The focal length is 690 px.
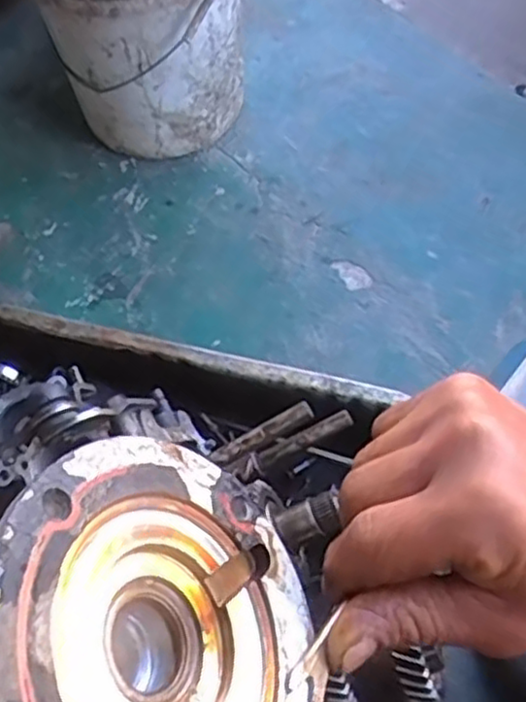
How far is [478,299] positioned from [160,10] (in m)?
0.514

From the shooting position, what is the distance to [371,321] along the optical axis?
0.862 m

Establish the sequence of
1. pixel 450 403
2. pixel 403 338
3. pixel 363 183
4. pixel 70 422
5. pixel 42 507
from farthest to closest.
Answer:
pixel 363 183, pixel 403 338, pixel 70 422, pixel 450 403, pixel 42 507

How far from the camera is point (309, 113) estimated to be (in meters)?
1.020

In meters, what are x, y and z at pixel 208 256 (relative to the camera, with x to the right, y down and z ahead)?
(-0.072, -0.125, 0.905)

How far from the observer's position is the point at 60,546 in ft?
0.604

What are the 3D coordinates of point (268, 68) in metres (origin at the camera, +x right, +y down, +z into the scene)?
(0.009, -0.442, 1.052)

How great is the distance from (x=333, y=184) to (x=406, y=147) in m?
0.139

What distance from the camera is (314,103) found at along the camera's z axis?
3.408 ft

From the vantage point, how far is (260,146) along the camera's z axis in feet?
3.232

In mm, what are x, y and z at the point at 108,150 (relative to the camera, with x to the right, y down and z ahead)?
(-226, -293, 980)

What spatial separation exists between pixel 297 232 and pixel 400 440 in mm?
688

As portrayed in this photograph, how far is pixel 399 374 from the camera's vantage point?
2.730ft

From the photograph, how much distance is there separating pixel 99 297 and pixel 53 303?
0.062 metres

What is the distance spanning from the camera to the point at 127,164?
38.41 inches

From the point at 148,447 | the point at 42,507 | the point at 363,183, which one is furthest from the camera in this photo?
the point at 363,183

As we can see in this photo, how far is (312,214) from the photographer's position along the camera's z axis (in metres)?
0.930

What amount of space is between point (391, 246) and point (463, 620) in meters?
0.717

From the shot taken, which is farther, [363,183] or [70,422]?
[363,183]

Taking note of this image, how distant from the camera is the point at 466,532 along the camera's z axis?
21.6 cm

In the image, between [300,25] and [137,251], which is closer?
[137,251]

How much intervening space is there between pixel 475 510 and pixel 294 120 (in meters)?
0.885

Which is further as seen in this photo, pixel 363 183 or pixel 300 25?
pixel 300 25
